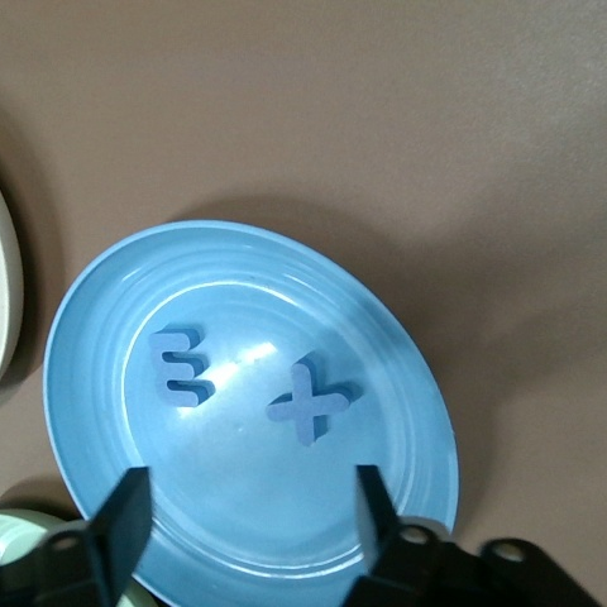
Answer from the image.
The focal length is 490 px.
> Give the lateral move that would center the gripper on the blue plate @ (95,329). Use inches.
left: 3.2 in
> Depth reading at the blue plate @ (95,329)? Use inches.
9.3 in
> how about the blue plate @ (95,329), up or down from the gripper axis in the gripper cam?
up
